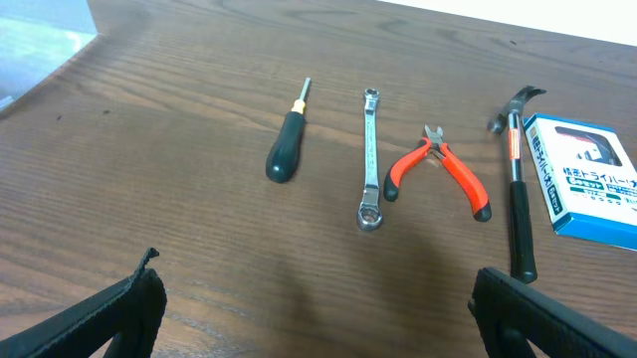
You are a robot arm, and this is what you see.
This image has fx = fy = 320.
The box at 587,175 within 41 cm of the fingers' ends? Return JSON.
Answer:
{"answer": true}
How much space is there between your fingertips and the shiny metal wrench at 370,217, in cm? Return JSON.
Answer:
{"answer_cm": 15.5}
